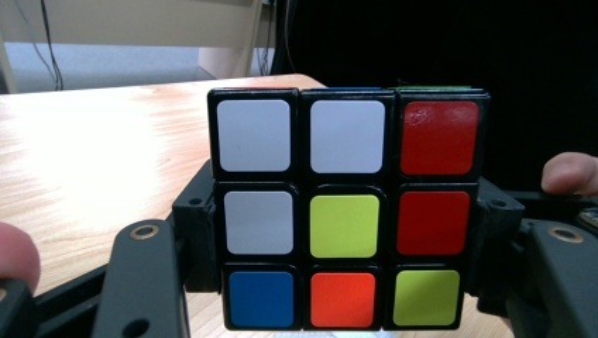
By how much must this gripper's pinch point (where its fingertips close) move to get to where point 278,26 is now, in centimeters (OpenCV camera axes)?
(-10.9, -70.9, 139.5)

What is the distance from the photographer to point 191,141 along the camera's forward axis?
36.9 centimetres

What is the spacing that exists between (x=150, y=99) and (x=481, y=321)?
1.516 ft

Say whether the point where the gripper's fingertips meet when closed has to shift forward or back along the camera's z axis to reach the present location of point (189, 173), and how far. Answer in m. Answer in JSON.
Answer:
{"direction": "forward", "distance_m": 0.210}

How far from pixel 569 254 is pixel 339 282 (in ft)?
0.16

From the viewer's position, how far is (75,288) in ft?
0.22

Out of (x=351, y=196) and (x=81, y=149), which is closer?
(x=351, y=196)

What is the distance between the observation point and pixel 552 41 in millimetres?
639

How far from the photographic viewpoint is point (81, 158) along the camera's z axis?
298 mm

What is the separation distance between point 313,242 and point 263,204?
0.02 metres

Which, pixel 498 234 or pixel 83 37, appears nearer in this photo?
pixel 498 234

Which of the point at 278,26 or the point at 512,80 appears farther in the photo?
the point at 278,26

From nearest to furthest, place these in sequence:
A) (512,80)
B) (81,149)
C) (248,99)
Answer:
(248,99) < (81,149) < (512,80)

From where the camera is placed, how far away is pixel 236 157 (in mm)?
76

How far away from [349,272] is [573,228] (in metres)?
0.05

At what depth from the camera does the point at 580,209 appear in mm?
130

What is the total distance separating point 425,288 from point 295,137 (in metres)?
0.05

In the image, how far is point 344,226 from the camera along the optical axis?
0.256 feet

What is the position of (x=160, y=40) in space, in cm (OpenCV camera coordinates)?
(-67.7, -63.1, 148.7)

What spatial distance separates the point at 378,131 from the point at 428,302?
0.158ft

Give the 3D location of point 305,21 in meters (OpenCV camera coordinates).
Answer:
(0.029, -0.640, 1.326)

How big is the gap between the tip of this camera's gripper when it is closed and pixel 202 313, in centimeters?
15.7

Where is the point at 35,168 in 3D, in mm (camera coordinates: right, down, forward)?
(-237, -1, 274)

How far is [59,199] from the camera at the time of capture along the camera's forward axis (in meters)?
0.25

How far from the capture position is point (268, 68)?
2.02 meters

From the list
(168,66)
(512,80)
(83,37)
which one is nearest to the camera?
(512,80)

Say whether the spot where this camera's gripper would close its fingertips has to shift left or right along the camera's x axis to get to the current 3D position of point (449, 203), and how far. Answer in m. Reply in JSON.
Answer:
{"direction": "right", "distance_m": 0.028}
